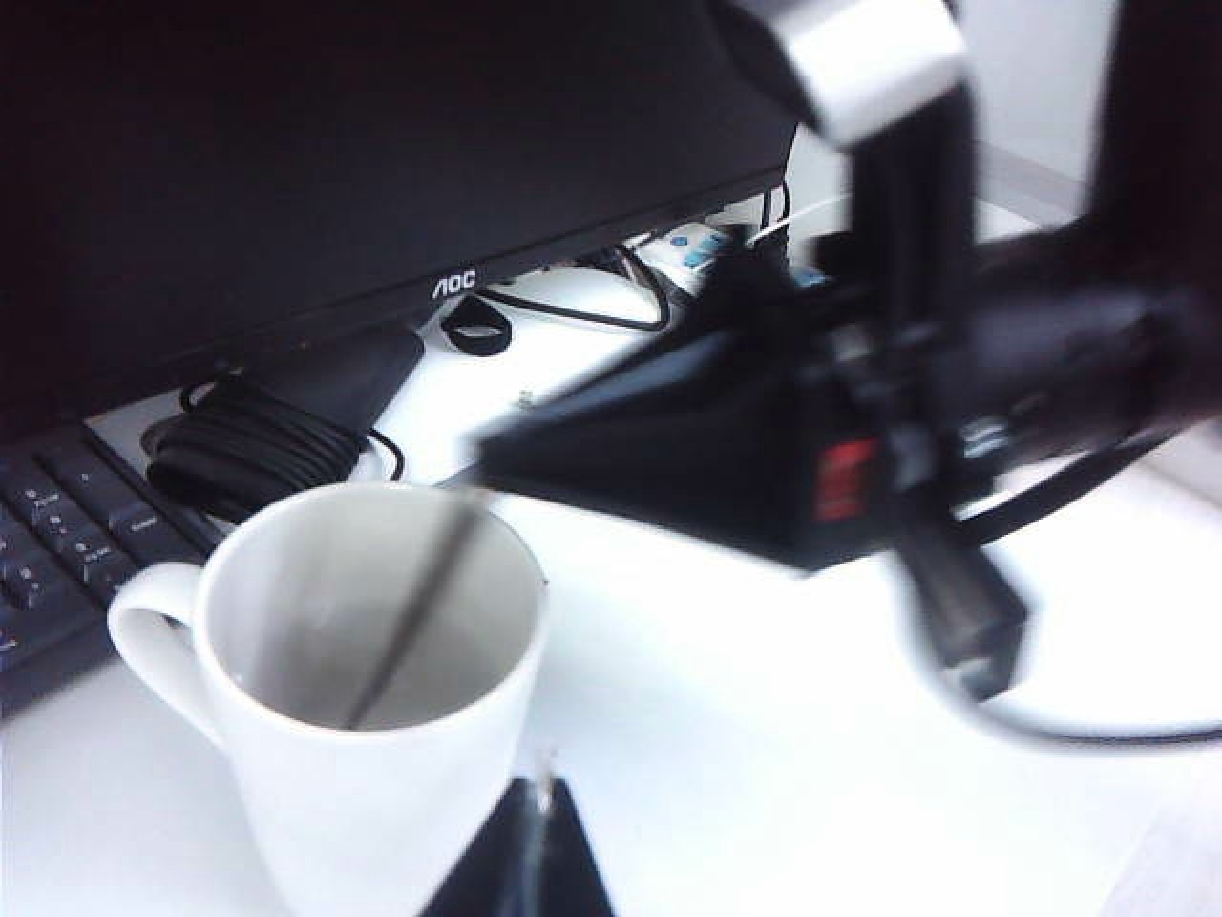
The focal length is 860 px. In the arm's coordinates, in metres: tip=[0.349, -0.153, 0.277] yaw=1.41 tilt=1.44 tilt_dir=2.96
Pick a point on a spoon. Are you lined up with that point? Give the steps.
Spoon: at (411, 619)
Where the gripper would land if lowered straight down: below the picture
Error right in the picture: about -0.040 m
Error up in the picture: about 0.124 m
Picture right, in the arm's axes = (cos(yaw), sin(yaw)) = (cos(1.41), sin(1.41)) = (0.160, 0.987)
Picture up, in the arm's axes = (-sin(yaw), cos(yaw)) = (-0.987, 0.160)
Move = error right * picture right + error up * picture up = -0.040 * (0.160, 0.987) + 0.124 * (-0.987, 0.160) = (-0.129, -0.020) m
Target = tip + move = (0.349, -0.153) + (-0.129, -0.020) = (0.220, -0.173) m
Distance to move = sqrt((-0.129)^2 + (-0.020)^2) = 0.131 m
Lined up (within 0.02 m)? 0.131 >= 0.02, so no
